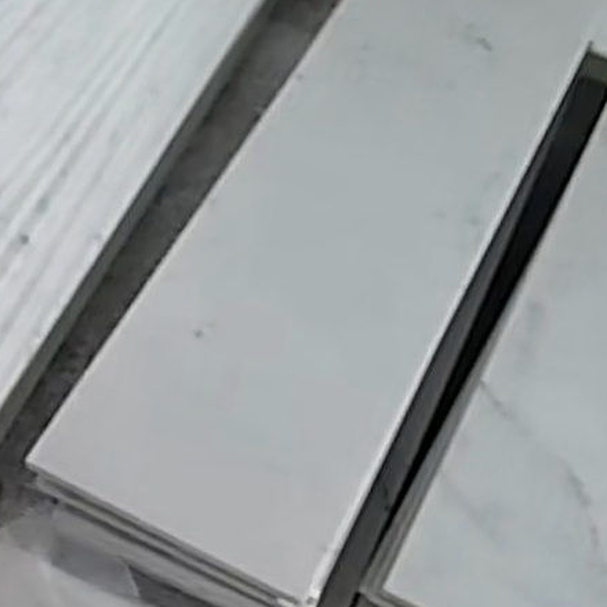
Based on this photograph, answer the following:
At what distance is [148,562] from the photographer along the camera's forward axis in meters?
0.529

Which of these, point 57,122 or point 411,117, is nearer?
point 57,122

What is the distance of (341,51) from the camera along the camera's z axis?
68.6 cm

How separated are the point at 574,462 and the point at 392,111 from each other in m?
0.248

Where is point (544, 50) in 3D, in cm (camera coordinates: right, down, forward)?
(15.3, -16.1, 70.7)

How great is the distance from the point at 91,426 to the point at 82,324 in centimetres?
14.0

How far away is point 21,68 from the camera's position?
46.4cm

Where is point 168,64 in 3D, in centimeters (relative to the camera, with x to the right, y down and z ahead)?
(-7.9, -13.7, 62.2)

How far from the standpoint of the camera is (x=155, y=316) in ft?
1.858

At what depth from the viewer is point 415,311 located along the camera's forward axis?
58.8cm

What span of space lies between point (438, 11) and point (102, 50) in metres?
0.267

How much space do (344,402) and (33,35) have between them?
234 millimetres

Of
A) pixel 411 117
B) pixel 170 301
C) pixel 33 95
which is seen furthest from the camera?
pixel 411 117

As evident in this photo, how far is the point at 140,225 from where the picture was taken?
0.696m

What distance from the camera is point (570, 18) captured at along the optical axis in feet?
2.412

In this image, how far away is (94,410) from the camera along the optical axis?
21.00 inches

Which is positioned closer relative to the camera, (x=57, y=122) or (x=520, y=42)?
(x=57, y=122)

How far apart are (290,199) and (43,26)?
0.645 feet

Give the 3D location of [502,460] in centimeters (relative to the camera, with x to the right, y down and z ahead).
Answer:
(9.7, 7.7, 52.4)

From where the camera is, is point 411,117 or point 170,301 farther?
point 411,117

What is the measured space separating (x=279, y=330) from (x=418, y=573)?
15.5 cm

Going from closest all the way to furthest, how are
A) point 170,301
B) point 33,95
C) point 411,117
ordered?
point 33,95
point 170,301
point 411,117

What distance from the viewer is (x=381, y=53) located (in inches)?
26.96
